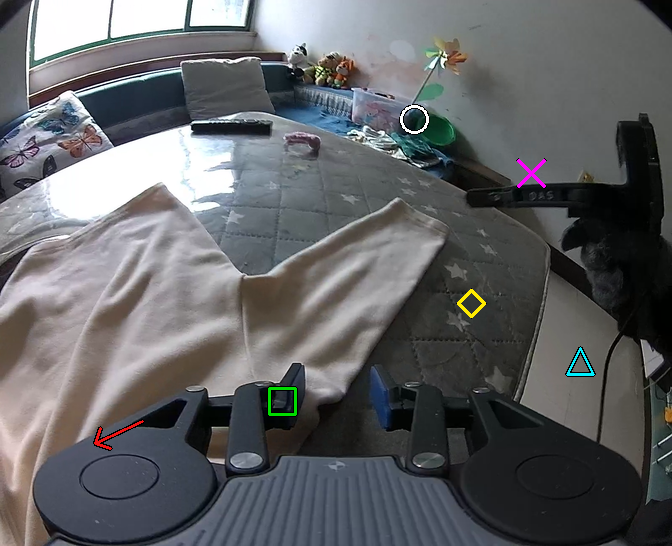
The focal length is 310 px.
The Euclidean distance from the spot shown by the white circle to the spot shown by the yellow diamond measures 171.3 centimetres.
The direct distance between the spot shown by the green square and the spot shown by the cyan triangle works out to 171.6 centimetres.
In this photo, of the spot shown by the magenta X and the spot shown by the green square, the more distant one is the spot shown by the magenta X.
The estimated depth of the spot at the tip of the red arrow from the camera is 5.2 centimetres.
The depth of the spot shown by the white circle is 158.7 centimetres.
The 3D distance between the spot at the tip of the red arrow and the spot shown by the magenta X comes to 198.7 centimetres.
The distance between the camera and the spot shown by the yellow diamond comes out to 26.7 centimetres.
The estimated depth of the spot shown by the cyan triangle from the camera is 122.8 centimetres.
